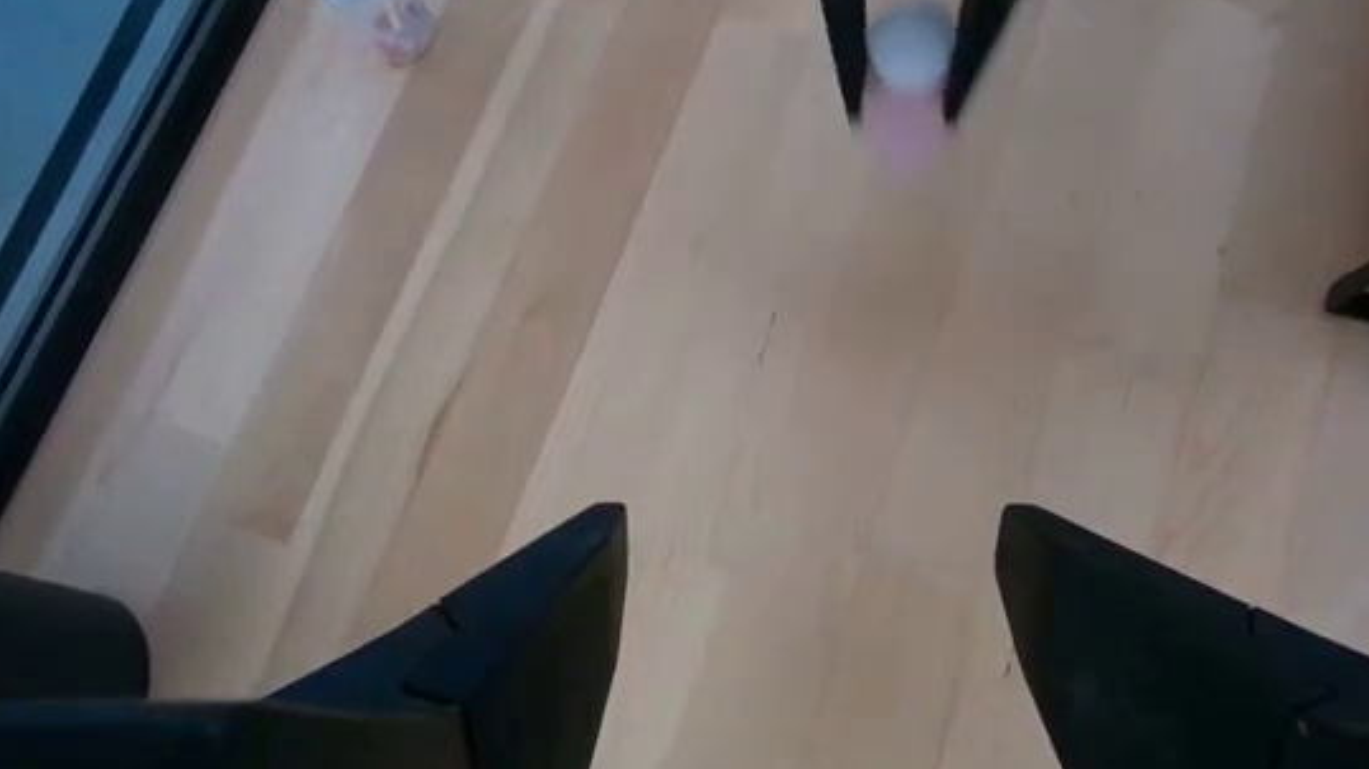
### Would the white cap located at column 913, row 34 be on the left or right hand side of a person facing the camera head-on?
left

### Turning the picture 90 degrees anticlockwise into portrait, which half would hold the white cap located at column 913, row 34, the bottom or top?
top

